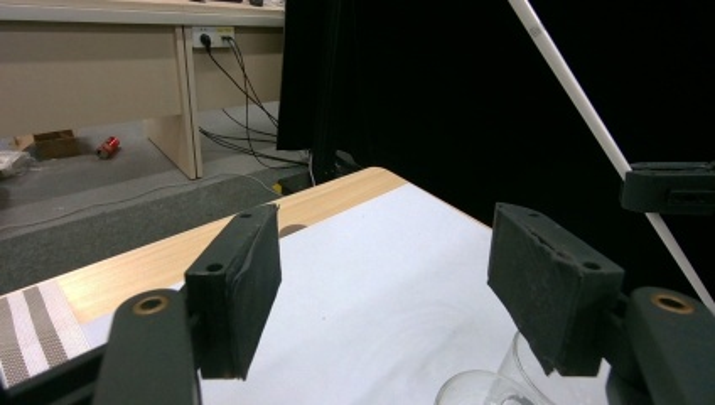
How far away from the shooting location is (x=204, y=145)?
6.731ft

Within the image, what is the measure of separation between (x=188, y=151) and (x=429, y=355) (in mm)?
1641

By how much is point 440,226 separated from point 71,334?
0.41 metres

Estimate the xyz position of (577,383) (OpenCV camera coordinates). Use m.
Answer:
(0.150, 0.123, 0.247)

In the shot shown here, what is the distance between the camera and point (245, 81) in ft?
5.39

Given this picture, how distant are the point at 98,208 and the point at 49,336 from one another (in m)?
1.44

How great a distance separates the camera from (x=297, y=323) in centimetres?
33.8

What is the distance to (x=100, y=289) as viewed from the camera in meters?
0.36

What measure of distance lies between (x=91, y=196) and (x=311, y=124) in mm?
983

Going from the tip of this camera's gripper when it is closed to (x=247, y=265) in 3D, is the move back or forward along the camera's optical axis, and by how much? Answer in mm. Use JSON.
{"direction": "back", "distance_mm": 38}

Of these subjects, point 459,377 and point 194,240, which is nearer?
point 459,377

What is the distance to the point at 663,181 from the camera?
0.654 ft

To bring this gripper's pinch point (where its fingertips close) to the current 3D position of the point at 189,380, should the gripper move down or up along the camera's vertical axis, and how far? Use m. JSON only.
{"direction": "down", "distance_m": 0.016}

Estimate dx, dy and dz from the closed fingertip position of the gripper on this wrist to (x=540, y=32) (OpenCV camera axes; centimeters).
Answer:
(9.0, -9.9, 8.2)

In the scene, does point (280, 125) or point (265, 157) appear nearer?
point (280, 125)

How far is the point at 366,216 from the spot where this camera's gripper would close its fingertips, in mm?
385

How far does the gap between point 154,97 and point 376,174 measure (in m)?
1.23

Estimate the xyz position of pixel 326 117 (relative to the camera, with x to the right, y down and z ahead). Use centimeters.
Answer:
(-12.9, -36.8, 157.1)

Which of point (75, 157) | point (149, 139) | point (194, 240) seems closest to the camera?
point (194, 240)

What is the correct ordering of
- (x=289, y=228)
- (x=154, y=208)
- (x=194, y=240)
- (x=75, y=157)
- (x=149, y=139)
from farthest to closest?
(x=149, y=139)
(x=75, y=157)
(x=154, y=208)
(x=289, y=228)
(x=194, y=240)

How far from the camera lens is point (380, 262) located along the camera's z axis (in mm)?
424

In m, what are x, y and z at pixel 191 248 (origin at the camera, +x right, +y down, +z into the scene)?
(-0.193, 0.054, 0.427)

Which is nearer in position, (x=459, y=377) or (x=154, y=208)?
(x=459, y=377)

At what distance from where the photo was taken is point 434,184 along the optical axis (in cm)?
140.3

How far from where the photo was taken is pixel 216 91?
5.250 ft

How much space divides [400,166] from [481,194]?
360mm

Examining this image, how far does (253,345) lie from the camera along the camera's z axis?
8.0 centimetres
